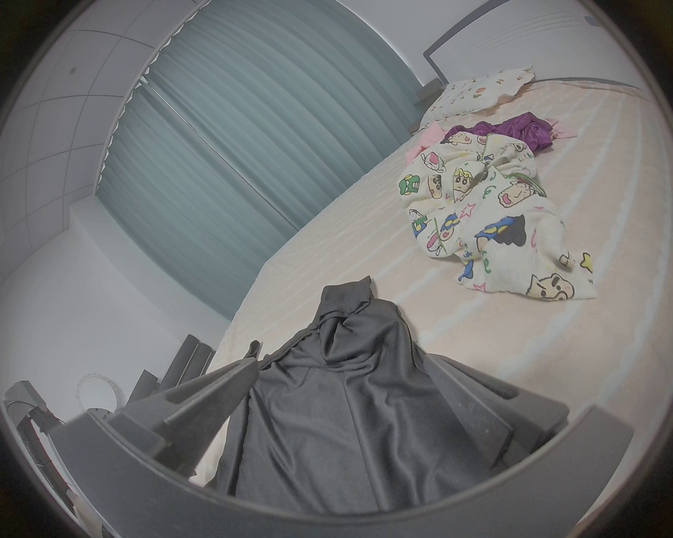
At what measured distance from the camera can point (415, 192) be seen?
31.1cm

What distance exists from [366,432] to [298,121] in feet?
5.68

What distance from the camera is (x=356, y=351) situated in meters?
0.21

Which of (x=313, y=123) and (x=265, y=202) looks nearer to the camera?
(x=313, y=123)

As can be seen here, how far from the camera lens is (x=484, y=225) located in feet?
0.51

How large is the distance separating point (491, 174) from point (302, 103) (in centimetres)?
157.6

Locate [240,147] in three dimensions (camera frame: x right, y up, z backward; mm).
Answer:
(-805, 1029, -1246)

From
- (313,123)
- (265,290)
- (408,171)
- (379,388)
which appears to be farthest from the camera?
(313,123)

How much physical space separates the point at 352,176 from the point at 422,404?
5.246 ft

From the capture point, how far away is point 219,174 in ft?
4.41

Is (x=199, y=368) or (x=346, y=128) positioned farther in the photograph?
(x=199, y=368)

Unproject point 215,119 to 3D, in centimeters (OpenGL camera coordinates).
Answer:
(-102.8, 127.6, -107.8)

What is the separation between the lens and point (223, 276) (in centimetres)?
190.4

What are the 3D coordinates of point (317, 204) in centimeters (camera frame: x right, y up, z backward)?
(-16.5, 57.5, -155.8)

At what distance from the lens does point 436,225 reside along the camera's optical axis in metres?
0.26

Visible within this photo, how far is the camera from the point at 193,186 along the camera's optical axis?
1360 millimetres

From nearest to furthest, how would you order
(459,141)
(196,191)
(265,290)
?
(459,141), (265,290), (196,191)

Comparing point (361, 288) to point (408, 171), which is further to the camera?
point (408, 171)

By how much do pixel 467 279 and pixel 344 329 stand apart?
17.3cm

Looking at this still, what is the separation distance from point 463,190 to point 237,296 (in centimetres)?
235.4

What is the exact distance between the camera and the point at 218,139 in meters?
1.18

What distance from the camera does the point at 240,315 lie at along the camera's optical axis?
0.85 metres

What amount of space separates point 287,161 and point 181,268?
1.77 metres
